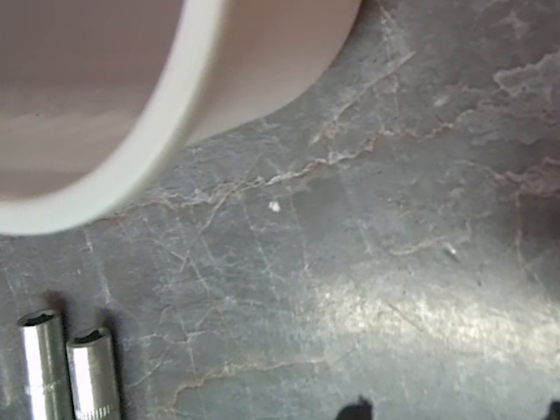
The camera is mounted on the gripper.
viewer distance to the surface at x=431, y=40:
0.125 metres.
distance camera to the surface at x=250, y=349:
0.182 metres.
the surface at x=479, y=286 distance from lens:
0.133 metres.
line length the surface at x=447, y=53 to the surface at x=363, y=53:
0.022 metres.
